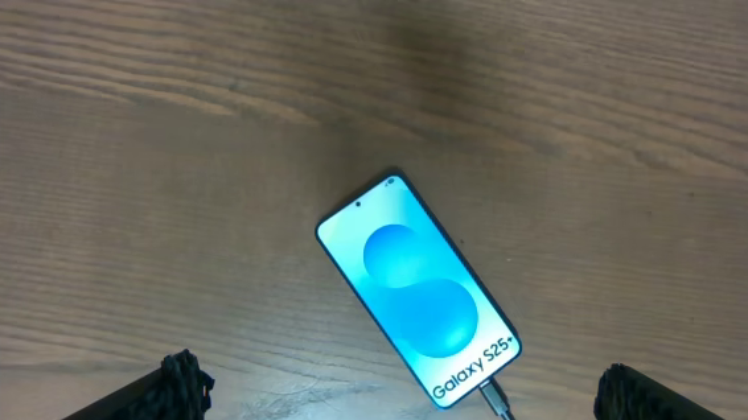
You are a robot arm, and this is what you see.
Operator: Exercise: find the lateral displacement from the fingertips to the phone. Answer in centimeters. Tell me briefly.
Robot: From here, 0.9 centimeters to the right.
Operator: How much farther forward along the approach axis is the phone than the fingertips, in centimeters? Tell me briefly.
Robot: 18.5 centimeters more.
